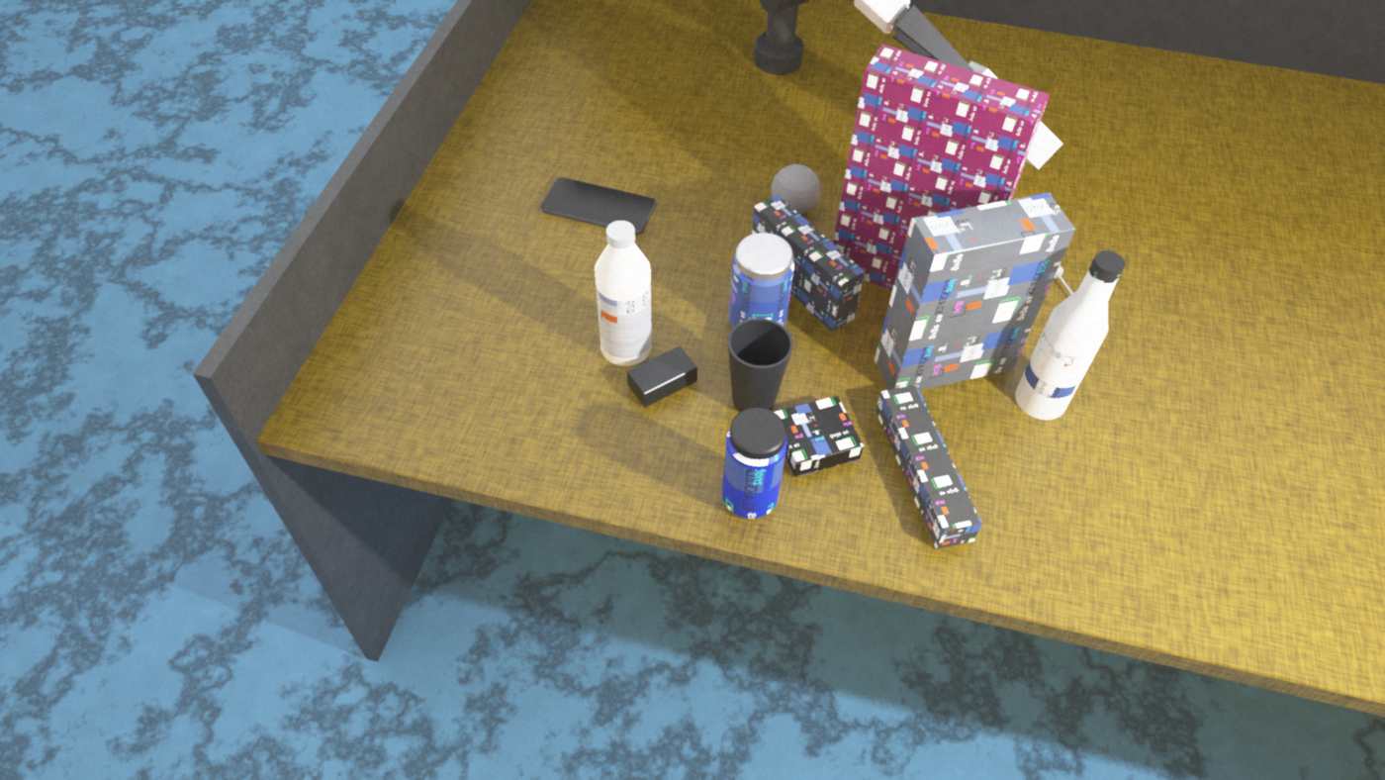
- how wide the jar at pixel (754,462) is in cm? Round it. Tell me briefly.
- Just about 6 centimeters.
